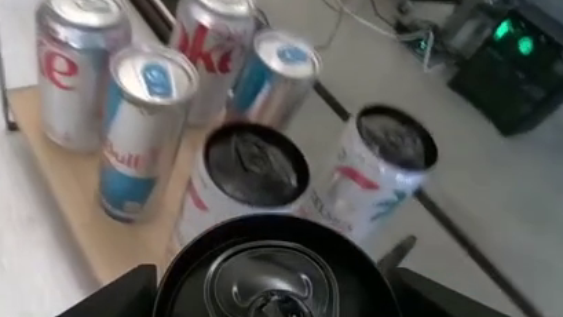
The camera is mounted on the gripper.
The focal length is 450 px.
Prompt: Is a gripper opening of 3 centimeters too small to fit around the blue-tabbed can at (153, 82)? (yes/no)
Response: Yes

Prompt: Going from the white can at (380, 166) to the blue-tabbed can at (153, 82), what are the camera-frame left/right, up/down and forward/back distances? In centimetres, please. Count right and up and forward as positive.
Response: [-13.0, +5.0, +1.0]

